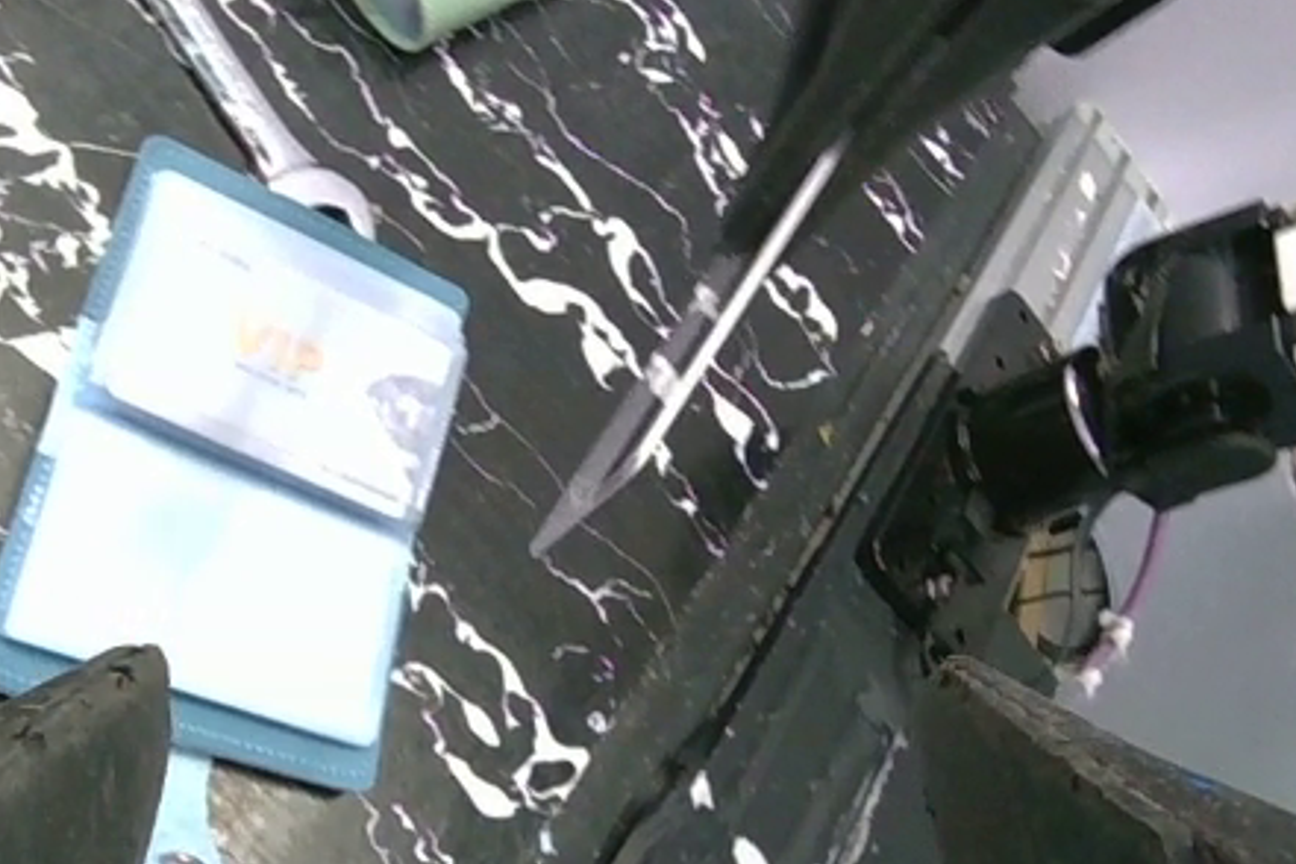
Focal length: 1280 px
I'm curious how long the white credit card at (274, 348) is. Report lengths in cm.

Approximately 9.3 centimeters.

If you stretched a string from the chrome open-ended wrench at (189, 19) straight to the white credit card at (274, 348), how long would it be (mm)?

Approximately 113 millimeters.

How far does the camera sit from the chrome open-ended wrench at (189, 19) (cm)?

Approximately 37.3 centimeters.

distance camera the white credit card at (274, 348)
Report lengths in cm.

Approximately 33.7 centimeters.

